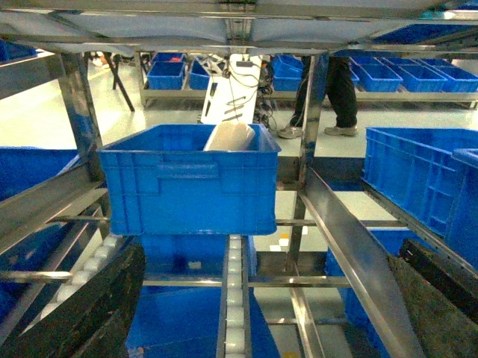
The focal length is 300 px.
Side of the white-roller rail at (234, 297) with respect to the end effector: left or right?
left
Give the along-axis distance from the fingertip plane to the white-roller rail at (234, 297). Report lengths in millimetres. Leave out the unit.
217
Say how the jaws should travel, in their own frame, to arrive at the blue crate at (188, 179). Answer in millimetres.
left by 105, then down by 188, then forward by 388
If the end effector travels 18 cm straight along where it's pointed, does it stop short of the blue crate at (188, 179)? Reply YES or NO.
YES.
